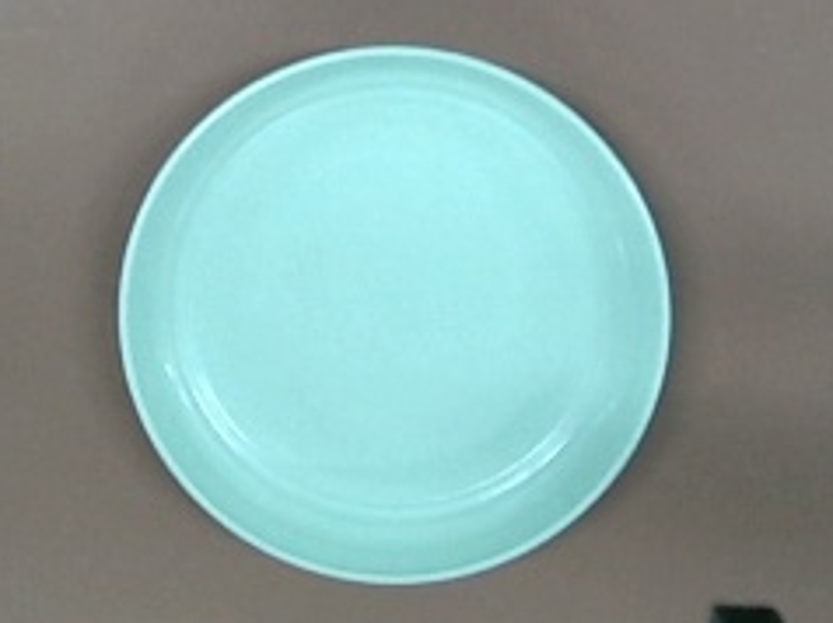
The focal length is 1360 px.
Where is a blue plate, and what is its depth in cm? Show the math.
Position in the image: (397, 274)
Edges: (120, 316), (670, 316)
Size in the image = 670 - 120 = 550 px
Real size: about 19.9 cm
Depth = focal length * real size / size in the image = 1360 * 19.9 / 550 = 49.2 cm
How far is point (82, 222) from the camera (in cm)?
51.4
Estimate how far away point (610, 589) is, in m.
0.525
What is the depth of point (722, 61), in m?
0.501
